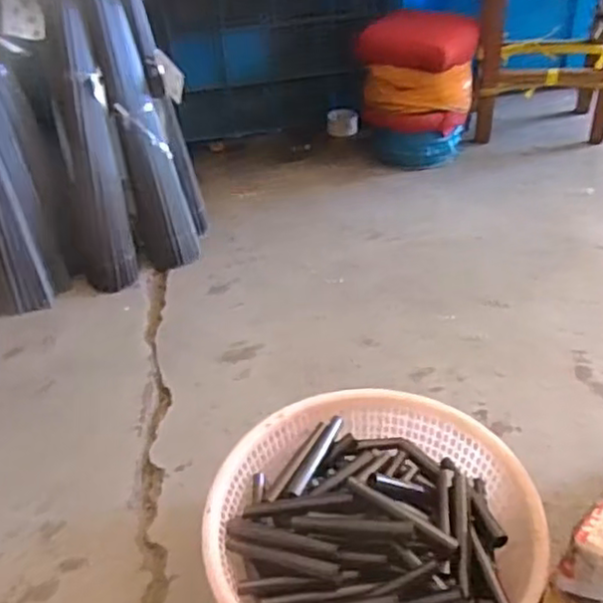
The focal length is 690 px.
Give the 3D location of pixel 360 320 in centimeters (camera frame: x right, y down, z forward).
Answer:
(11.1, 3.6, 129.6)

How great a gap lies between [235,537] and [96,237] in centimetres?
73.7

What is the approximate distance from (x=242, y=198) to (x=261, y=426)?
2.767 ft

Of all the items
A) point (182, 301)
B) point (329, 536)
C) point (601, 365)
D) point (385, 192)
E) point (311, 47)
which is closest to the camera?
point (329, 536)

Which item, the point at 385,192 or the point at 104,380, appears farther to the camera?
the point at 385,192

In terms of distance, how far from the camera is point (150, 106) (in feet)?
4.523

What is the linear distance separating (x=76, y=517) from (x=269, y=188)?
95.2 centimetres

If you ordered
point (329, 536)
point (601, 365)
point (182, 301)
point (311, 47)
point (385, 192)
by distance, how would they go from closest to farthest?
point (329, 536)
point (601, 365)
point (182, 301)
point (385, 192)
point (311, 47)

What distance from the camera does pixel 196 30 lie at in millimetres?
1644

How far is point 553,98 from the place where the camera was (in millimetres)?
1921

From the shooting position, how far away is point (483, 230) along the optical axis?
1406mm

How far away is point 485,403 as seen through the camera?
1114mm

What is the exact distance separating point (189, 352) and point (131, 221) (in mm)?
343

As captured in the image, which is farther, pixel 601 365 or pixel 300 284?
pixel 300 284

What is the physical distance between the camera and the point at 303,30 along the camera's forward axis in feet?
5.782

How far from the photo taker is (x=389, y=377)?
118.9cm

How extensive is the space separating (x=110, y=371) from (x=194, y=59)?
2.785 ft

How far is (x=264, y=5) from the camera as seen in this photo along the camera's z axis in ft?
5.556

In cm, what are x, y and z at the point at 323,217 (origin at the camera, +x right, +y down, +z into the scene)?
(5.1, -19.2, 157.5)

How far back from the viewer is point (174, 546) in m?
0.969

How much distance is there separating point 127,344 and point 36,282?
0.809 feet

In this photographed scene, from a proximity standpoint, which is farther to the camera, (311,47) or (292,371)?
(311,47)

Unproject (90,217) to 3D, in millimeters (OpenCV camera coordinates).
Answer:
(-426, -169, 1378)
